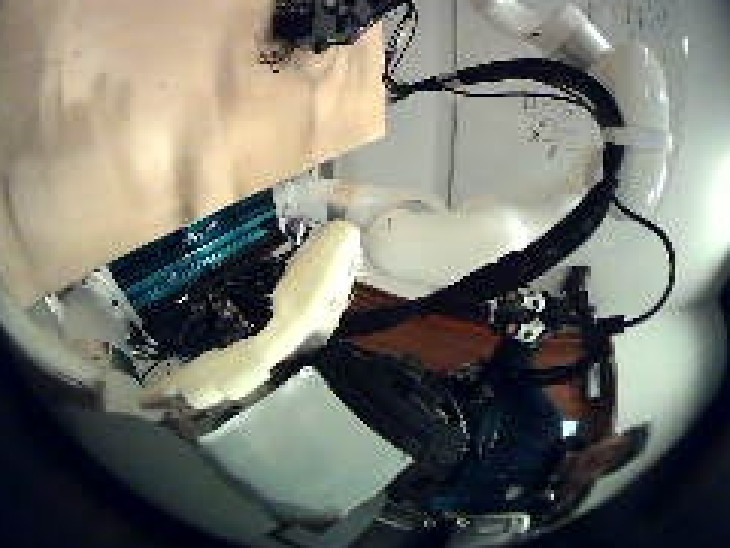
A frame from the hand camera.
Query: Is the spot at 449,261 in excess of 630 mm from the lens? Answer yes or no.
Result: no
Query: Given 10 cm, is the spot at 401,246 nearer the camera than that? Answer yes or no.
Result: no
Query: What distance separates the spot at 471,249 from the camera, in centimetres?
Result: Close to 24.8 cm.
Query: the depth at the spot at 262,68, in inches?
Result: 9.2 in from the camera.
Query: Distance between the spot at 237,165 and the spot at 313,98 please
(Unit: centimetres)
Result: It's about 21.0 cm.
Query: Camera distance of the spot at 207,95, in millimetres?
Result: Around 201 mm.
